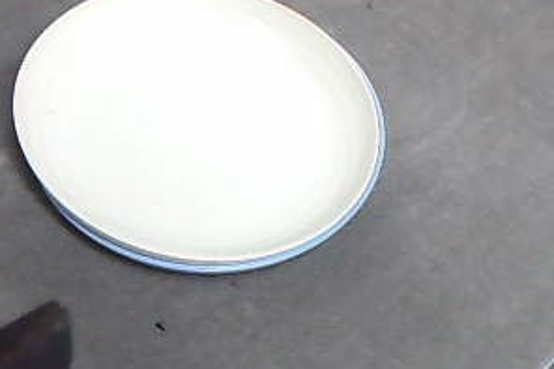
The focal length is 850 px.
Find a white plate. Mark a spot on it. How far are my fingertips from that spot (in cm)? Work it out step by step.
Where the fingertips would meet: pixel (395, 321), depth ≈ 12.3 cm
White plate: pixel (201, 130), depth ≈ 50.3 cm
Ahead = object depth - fingertip depth = 50.3 - 12.3 = 38.0 cm
Right of the fingertips ≈ -11.2 cm
Down from the fingertips ≈ -2.2 cm
Total distance = √(ahead² + right² + down²) = √(38.0² + (-11.2)² + (-2.2)²) = 39.7 cm
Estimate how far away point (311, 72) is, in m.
0.547
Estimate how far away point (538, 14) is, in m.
0.646
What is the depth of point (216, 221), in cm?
46.6
